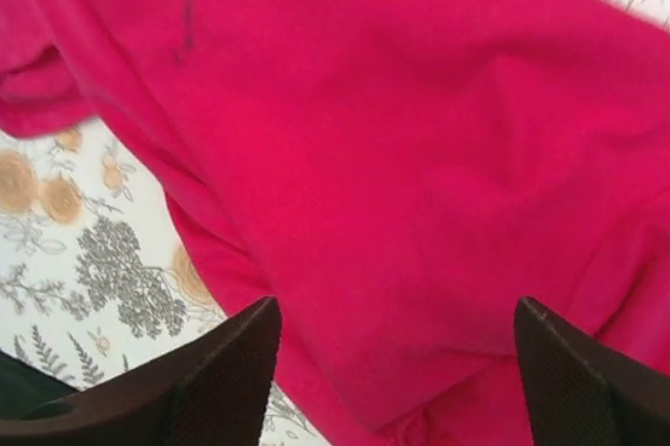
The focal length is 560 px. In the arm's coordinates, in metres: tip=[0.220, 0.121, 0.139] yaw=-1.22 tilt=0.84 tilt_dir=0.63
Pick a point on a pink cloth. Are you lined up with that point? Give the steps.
Pink cloth: pixel (402, 133)
Spot straight below the gripper: (460, 270)
Error right in the picture ≈ -0.027 m
Error up in the picture ≈ 0.058 m
Picture right, in the arm's axes = (cos(yaw), sin(yaw)) = (cos(-1.22), sin(-1.22)) = (0.344, -0.939)
Picture up, in the arm's axes = (-sin(yaw), cos(yaw)) = (0.939, 0.344)
Move = error right × picture right + error up × picture up = -0.027 × (0.344, -0.939) + 0.058 × (0.939, 0.344) = (0.045, 0.045) m
Goal = tip + move = (0.220, 0.121) + (0.045, 0.045) = (0.265, 0.166) m
Length of the move = √(0.045² + 0.045²) = 0.064 m
Lined up (within 0.02 m)? 0.064 ≥ 0.02, so no
